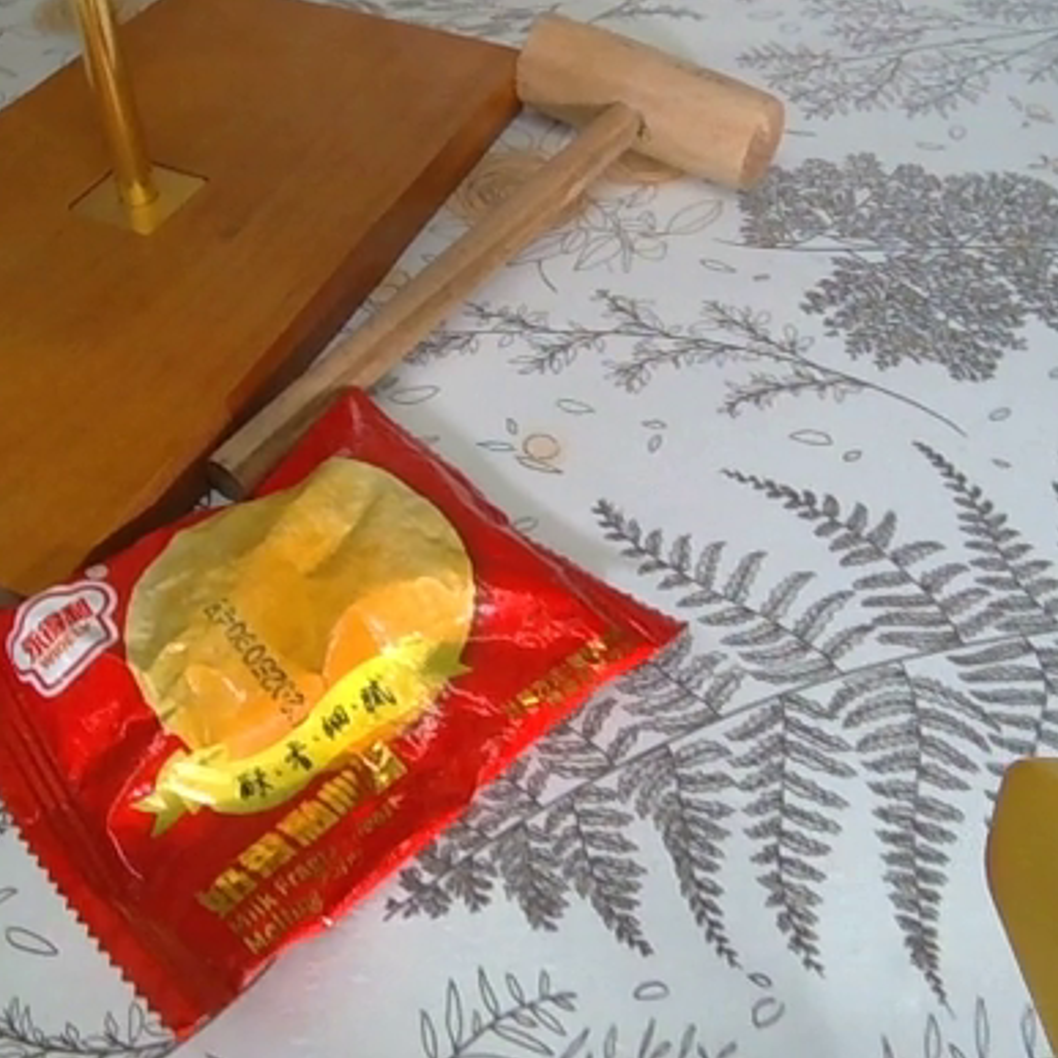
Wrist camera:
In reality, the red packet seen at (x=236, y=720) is 9.5 centimetres wide.
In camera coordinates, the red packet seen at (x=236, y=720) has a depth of 17.1 centimetres.
